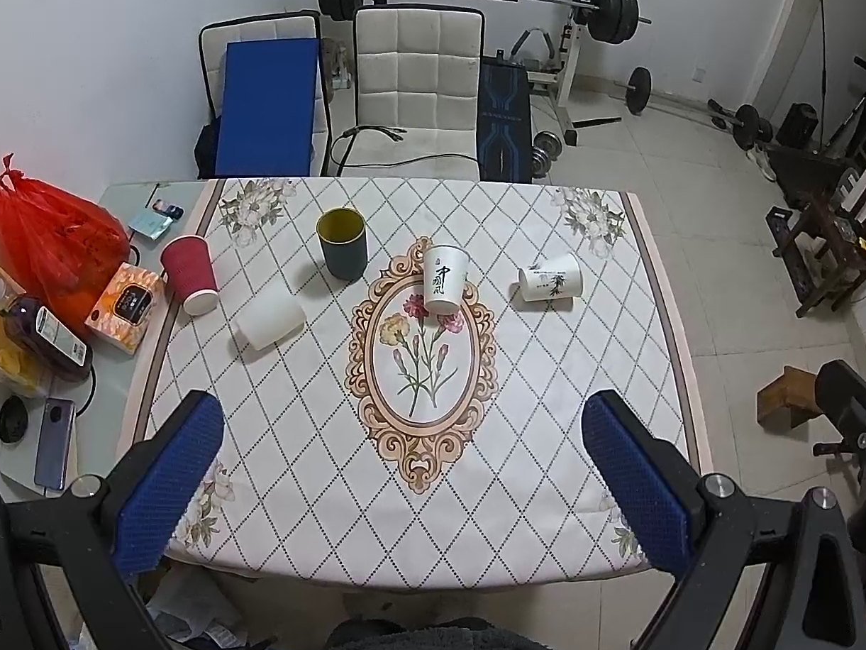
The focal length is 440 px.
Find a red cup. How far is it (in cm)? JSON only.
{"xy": [186, 260], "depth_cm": 68.1}
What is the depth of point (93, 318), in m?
0.622
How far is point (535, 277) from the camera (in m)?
0.679
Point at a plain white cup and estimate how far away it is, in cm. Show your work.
Pixel: (274, 315)
Endpoints: (254, 296), (283, 337)
Span in the image = √((283 − 254)² + (337 − 296)²) = 50 px
Real span ≈ 7.7 cm
Depth = focal length × real span / span in the image = 440 × 7.7 / 50 = 67.8 cm
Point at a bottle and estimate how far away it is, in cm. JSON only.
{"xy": [29, 325], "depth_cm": 48.0}
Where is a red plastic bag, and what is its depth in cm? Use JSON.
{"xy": [64, 245], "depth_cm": 61.1}
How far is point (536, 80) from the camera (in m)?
2.347
